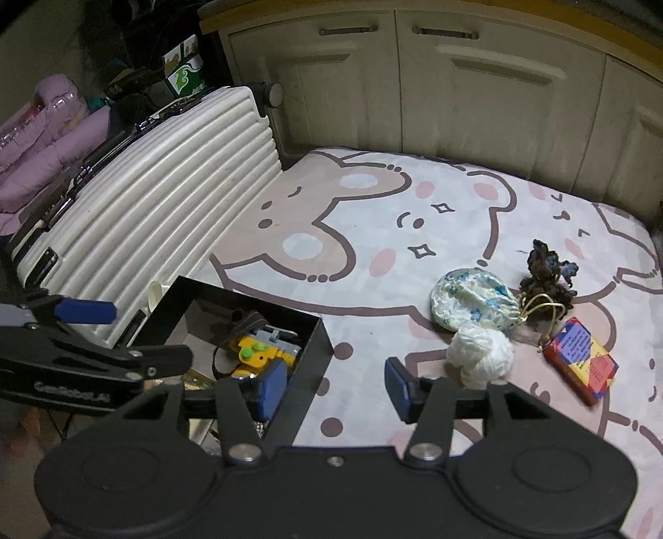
Looking at this photo, what's the depth of the red card box @ [580, 363] in centimeters? Digits only.
24.5

Distance of the black box @ [321, 365] from the lens in centimeters? Digits only.
29.7

Check whether the white ribbed suitcase @ [158, 207] lies at a greater depth than the yellow headlamp @ [253, 355]. Answer yes or no.
Yes.

Checking: how far is the floral pouch @ [470, 305] from my camera right now in centimeters? Digits only.
29.9

How far is the white yarn ball @ [481, 357] from where the picture was taken in centimeters? Digits only.
24.8

What's the camera depth reading for point [472, 304] in centimeters? Digits only.
29.8

How far apart, point to point, are the white ribbed suitcase @ [158, 207] and the floral pouch @ [470, 305] in centimeters? Digits only.
40.6

